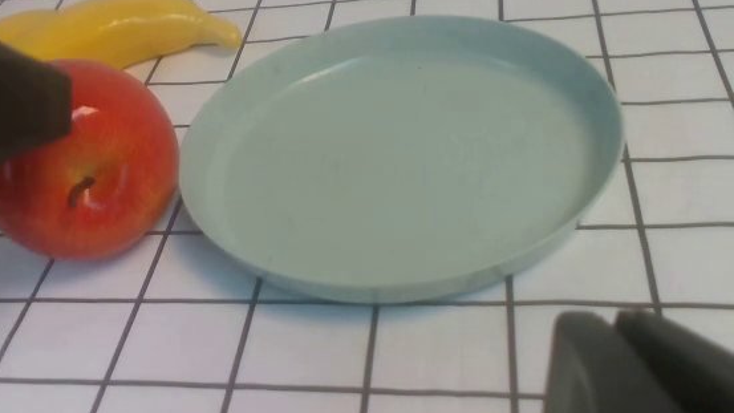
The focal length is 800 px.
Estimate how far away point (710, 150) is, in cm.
33.6
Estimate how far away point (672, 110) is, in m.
0.360
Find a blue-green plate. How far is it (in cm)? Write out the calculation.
Location: (416, 154)
Endpoints: (181, 174), (622, 145)
Span in pixels = sqrt((622 - 181)**2 + (174 - 145)**2) = 442 px
Actual span ~ 18.7 cm
Distance from the camera = focal length * actual span / span in pixels = 800 * 18.7 / 442 = 33.8 cm
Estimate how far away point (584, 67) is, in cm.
36.9
